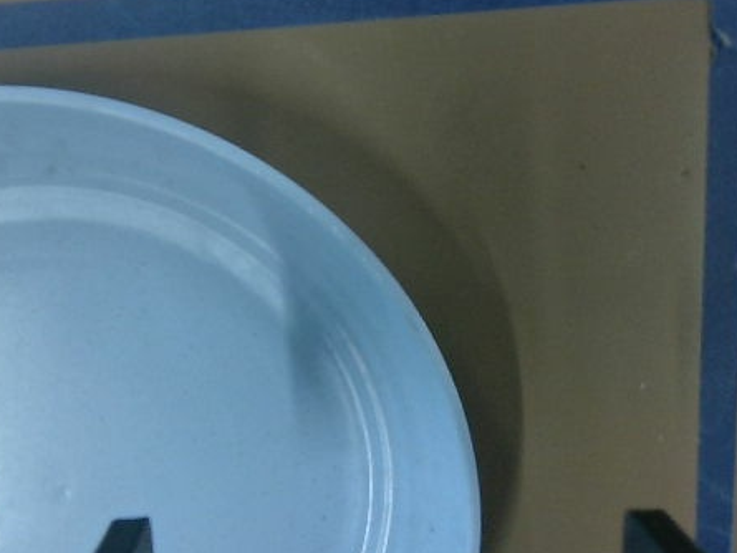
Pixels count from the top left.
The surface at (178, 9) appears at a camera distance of 0.170 metres.
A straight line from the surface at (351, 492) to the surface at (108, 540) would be 0.075 metres long.
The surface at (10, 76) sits 0.171 metres from the camera.
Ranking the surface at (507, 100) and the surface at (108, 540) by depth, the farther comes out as the surface at (507, 100).
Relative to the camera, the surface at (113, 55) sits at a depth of 0.172 metres.
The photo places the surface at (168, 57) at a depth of 0.173 metres.
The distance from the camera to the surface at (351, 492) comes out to 0.195 metres.
